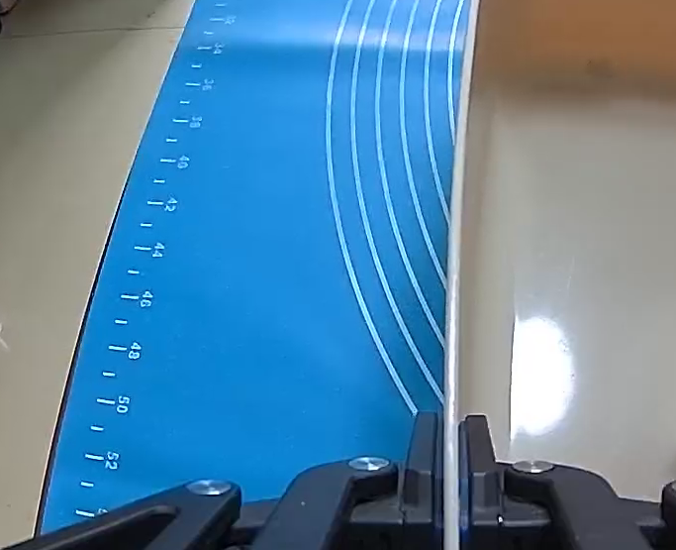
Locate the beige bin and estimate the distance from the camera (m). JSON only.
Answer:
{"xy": [651, 202], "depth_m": 0.254}

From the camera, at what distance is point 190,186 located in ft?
0.92

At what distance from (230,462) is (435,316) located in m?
0.08

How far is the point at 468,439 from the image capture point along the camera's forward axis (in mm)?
118

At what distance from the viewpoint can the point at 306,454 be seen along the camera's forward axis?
231mm

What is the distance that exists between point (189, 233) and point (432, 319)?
95 mm

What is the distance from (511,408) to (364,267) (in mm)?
72

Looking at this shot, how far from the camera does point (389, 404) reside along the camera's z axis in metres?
0.24

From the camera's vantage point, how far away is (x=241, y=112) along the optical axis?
296 millimetres

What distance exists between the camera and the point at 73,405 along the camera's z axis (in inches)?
9.60

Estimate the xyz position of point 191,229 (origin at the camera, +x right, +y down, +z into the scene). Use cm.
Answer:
(-5.5, -1.7, 27.2)

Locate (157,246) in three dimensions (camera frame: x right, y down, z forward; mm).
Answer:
(-67, -10, 270)

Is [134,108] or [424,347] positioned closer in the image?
[424,347]

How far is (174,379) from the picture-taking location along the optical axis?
246 mm

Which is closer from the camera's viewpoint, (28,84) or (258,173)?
(258,173)

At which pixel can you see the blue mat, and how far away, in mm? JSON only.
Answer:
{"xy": [295, 163], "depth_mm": 282}

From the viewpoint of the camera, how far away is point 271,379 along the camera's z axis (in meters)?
0.24

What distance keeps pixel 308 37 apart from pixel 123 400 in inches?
6.78

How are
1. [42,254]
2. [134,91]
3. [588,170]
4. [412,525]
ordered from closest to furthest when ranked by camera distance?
[412,525] → [588,170] → [42,254] → [134,91]
